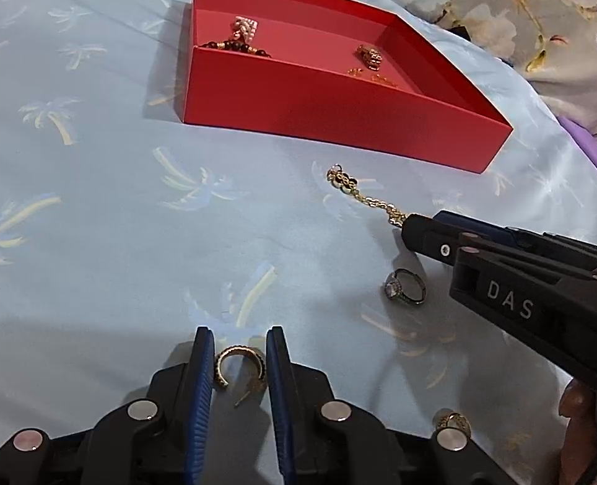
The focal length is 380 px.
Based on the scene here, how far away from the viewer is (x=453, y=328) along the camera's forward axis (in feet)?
0.56

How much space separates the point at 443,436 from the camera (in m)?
0.07

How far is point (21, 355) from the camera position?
0.10 meters

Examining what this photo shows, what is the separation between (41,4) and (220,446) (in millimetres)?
413

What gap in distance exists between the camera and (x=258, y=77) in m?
0.19

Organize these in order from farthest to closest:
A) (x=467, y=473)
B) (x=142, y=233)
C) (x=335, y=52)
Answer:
(x=335, y=52) → (x=142, y=233) → (x=467, y=473)

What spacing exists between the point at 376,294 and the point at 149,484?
12.6 centimetres

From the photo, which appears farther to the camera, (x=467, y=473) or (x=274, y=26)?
(x=274, y=26)

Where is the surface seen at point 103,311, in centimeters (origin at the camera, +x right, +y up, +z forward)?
(-6.7, -2.5, 11.9)

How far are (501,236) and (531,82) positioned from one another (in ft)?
2.02

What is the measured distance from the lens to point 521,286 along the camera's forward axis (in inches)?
3.73

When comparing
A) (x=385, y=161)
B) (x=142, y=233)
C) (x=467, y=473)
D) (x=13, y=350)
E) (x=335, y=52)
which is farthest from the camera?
(x=335, y=52)

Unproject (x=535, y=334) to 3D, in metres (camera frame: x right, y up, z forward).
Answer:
(0.068, -0.025, 0.090)

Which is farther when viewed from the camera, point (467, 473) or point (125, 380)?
point (125, 380)

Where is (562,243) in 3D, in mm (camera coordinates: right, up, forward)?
(134, -1, 159)

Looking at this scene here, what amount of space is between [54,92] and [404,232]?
0.23 meters

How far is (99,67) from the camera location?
0.22 m

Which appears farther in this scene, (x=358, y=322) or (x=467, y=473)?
(x=358, y=322)

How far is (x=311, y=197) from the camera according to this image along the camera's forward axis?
19.6 cm

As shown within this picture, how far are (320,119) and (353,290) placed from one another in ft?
0.36

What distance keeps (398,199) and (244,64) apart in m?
0.12

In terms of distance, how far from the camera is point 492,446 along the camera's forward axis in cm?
13.2

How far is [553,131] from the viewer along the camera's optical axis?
1.637 feet
